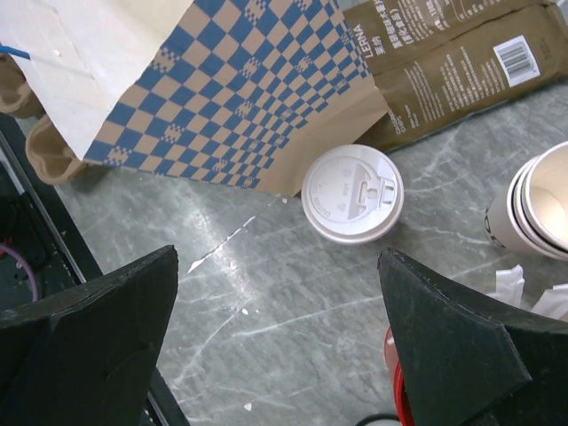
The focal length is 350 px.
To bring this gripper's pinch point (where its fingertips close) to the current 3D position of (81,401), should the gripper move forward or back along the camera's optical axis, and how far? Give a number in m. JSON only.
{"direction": "back", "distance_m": 0.068}

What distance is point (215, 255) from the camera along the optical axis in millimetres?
441

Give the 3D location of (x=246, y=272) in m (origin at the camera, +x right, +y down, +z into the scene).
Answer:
(-0.055, 0.075, 0.429)

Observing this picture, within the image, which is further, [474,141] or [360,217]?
[474,141]

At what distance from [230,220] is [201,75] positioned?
26.9cm

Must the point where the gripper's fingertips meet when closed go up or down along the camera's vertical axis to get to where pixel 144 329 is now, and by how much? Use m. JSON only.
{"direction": "down", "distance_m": 0.021}

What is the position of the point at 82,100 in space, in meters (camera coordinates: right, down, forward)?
(-0.108, -0.057, 0.180)

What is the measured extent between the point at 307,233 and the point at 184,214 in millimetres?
167

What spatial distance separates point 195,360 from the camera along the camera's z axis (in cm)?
42.3

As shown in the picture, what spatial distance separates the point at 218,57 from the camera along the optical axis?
18.9 centimetres

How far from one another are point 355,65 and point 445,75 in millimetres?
162

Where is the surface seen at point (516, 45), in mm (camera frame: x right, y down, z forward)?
(245, -180, 374)

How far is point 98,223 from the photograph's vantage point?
1.595 feet

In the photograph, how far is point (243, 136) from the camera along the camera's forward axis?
0.267m

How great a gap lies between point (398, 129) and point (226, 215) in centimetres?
23.3

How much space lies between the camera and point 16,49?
19.8cm

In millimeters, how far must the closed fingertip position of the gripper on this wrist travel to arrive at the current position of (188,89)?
110

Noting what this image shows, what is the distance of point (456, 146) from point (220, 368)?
15.00 inches

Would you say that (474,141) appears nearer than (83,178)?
Yes

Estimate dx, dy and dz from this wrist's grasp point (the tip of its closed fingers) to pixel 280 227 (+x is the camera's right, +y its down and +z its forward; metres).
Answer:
(-0.007, 0.002, 0.280)

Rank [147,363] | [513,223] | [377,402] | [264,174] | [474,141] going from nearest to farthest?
[147,363] → [513,223] → [264,174] → [377,402] → [474,141]

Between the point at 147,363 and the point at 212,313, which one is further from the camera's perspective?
the point at 212,313

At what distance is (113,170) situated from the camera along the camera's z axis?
49.6cm

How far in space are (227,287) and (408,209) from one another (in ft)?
0.774

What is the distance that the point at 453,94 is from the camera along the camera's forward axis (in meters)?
0.383

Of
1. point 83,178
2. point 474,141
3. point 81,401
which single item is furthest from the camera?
point 83,178

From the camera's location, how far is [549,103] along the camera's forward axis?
387mm
